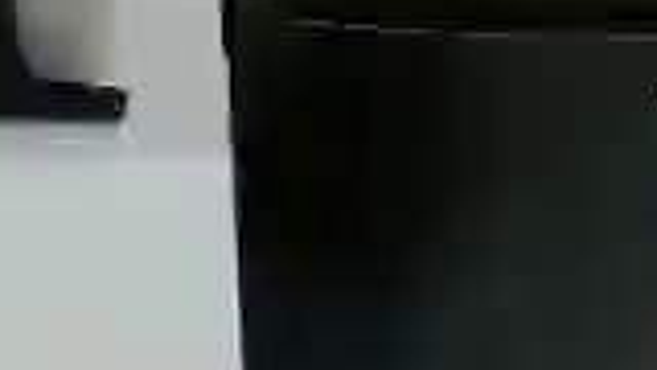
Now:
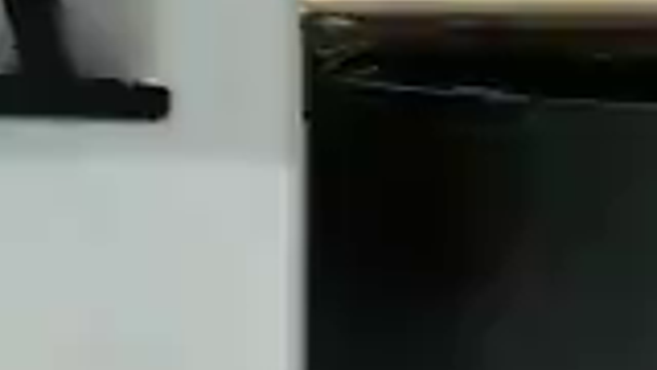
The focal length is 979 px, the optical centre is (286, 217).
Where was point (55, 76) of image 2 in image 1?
[13, 79]
